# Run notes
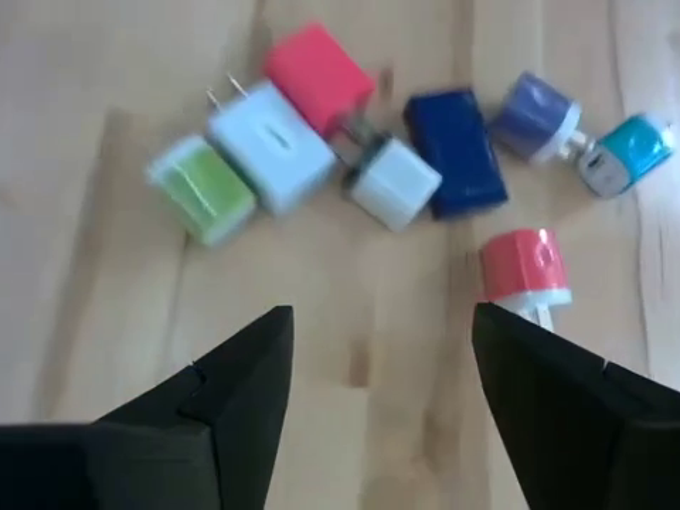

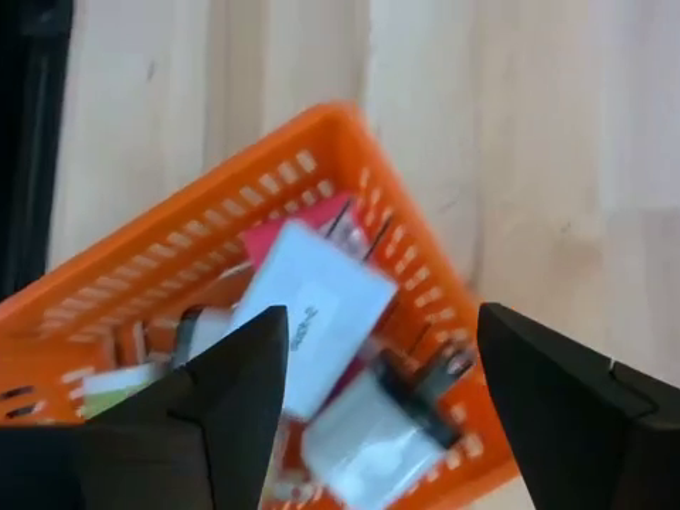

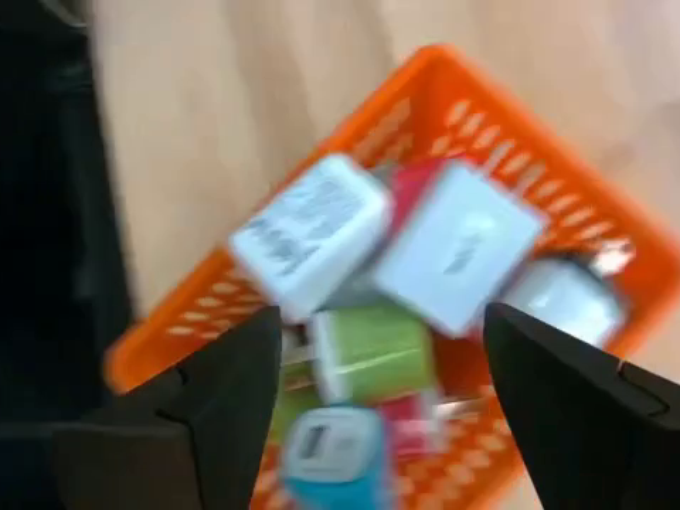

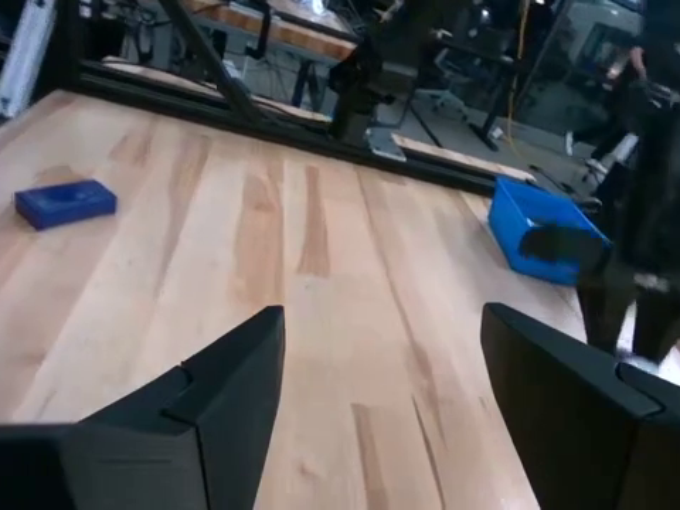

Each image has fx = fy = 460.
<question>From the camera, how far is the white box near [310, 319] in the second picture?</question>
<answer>5.3 inches</answer>
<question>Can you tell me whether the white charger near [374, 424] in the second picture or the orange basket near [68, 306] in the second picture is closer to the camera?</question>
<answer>The white charger</answer>
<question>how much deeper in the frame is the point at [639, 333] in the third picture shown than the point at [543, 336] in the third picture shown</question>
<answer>2.2 inches</answer>
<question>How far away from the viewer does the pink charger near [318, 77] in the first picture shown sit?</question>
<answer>7.8 inches</answer>
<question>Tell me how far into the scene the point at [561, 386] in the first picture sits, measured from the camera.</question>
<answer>2.7 inches</answer>
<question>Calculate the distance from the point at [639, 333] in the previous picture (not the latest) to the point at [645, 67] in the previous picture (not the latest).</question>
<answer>5.3 inches</answer>
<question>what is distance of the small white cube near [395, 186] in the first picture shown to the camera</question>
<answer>7.7 inches</answer>
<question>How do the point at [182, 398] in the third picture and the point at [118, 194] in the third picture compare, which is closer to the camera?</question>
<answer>The point at [182, 398] in the third picture</answer>
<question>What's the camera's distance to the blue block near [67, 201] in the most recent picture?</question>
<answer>13.8 inches</answer>
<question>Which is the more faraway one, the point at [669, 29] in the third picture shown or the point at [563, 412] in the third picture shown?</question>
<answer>The point at [669, 29] in the third picture shown</answer>
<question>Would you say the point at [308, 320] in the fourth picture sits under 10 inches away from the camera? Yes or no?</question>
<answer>No</answer>
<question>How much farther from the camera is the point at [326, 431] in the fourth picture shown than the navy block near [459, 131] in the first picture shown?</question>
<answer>2.1 inches</answer>
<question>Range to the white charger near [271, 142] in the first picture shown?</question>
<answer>7.7 inches</answer>
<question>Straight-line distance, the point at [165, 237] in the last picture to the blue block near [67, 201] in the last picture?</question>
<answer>2.9 inches</answer>
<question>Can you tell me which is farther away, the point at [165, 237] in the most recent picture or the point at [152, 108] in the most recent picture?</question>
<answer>The point at [152, 108] in the most recent picture</answer>
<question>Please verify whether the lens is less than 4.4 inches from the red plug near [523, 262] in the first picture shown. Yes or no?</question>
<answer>No</answer>
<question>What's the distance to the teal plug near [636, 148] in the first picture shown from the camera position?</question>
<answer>8.7 inches</answer>
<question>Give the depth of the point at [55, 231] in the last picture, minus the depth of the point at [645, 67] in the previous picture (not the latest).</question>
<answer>5.5 inches</answer>
